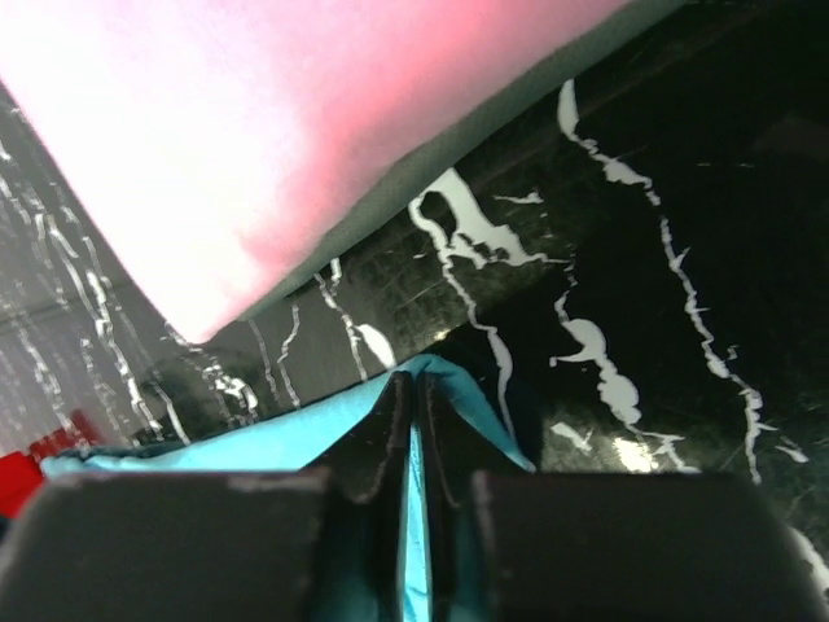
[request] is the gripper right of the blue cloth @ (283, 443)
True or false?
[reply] true
